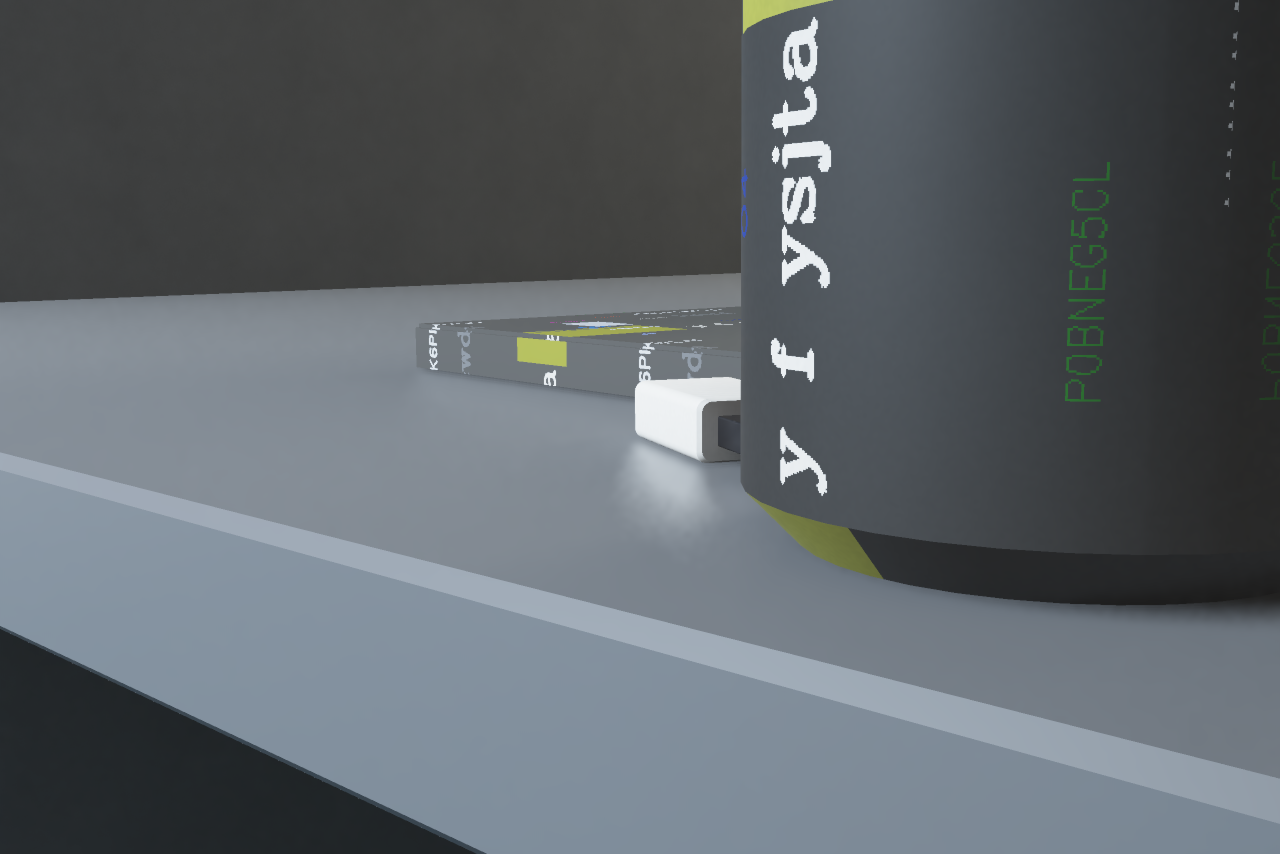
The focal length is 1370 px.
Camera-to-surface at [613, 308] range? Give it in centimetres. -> 61.9
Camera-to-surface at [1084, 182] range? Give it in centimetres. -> 11.2
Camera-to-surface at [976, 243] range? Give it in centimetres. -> 11.6
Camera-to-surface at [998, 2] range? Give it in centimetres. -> 11.3
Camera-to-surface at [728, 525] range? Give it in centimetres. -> 15.7
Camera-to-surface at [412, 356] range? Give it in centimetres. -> 38.0
